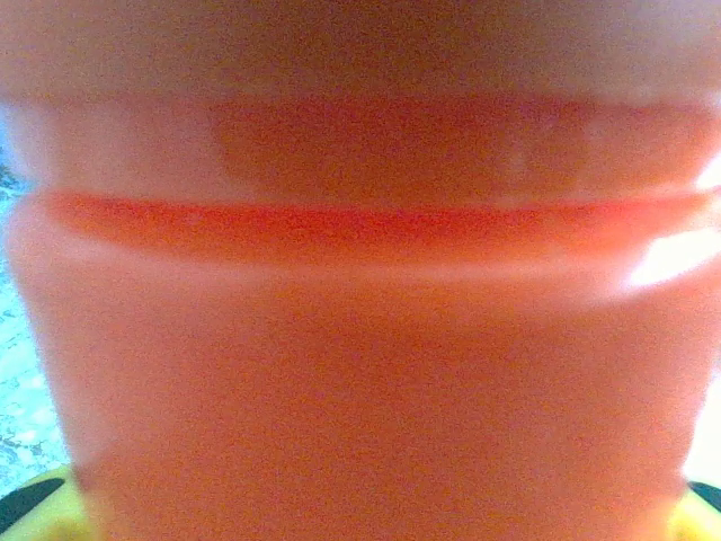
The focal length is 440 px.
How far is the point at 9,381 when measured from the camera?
1.190ft

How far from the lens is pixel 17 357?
1.249 ft

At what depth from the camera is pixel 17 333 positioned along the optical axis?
399mm

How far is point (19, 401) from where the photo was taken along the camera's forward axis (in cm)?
35.3

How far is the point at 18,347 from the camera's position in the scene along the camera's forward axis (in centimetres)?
38.8

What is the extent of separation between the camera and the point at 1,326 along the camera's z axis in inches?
15.73

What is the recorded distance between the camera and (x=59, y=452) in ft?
1.091

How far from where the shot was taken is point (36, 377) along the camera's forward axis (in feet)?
1.225
